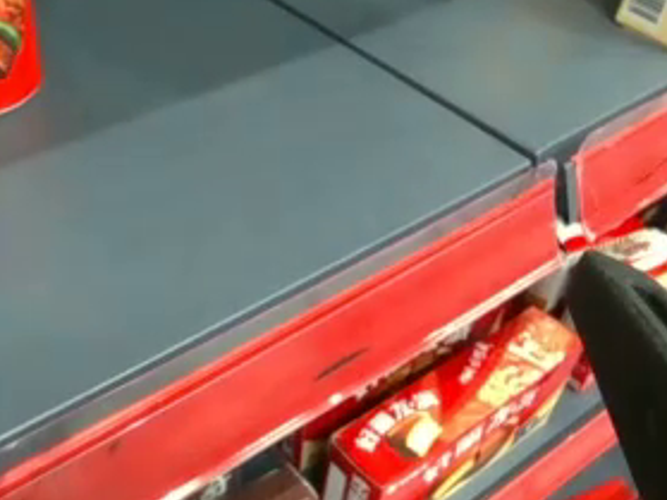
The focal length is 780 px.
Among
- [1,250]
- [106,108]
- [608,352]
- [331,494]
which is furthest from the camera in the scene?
[331,494]

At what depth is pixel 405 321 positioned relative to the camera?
30.8 cm

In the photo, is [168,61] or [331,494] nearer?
[168,61]

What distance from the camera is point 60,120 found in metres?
0.34

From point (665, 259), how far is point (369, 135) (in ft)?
1.57

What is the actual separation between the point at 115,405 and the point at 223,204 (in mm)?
102

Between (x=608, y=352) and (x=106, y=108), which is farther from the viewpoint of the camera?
(x=106, y=108)

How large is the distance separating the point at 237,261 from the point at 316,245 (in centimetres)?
3.1

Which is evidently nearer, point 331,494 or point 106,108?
point 106,108

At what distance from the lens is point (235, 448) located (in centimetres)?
26.8

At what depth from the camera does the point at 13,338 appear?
0.25m

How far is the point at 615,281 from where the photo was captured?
12.3cm

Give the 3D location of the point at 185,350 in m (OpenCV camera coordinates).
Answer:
(-0.049, 0.032, 0.253)

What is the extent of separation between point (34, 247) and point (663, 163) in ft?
0.95

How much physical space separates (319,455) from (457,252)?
1.196ft

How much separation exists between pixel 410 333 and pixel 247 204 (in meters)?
0.08

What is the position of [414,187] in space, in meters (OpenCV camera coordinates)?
(0.030, -0.025, 0.334)

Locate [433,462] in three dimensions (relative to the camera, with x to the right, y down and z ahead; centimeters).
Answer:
(7.3, 16.2, 61.2)

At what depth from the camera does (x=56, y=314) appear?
257 millimetres

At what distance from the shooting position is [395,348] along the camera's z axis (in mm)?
308

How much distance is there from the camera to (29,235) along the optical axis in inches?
11.21

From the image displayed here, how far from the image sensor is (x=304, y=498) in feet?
1.71

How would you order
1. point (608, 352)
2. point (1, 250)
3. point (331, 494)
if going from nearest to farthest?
point (608, 352), point (1, 250), point (331, 494)
